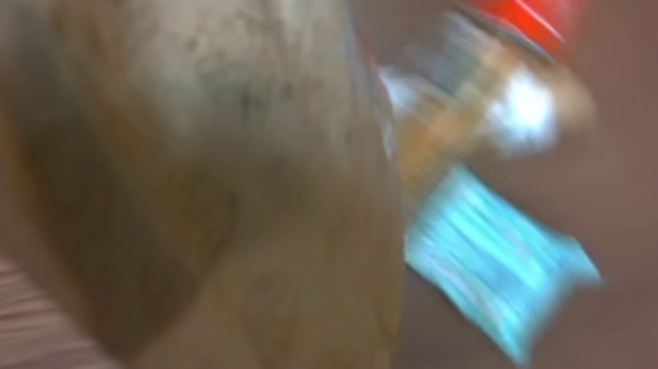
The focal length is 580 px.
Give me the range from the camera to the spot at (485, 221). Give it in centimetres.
39.5 centimetres.
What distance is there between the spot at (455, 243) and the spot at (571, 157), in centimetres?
9.7 centimetres.
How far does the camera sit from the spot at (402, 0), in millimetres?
412 millimetres.
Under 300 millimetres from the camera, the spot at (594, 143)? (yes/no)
No.
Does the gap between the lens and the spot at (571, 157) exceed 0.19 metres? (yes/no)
Yes.
